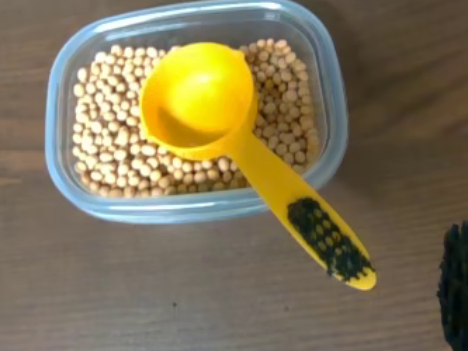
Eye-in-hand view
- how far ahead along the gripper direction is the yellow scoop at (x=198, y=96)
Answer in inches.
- 7.1 inches
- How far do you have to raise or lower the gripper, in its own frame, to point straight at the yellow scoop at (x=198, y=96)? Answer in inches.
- 0.9 inches down
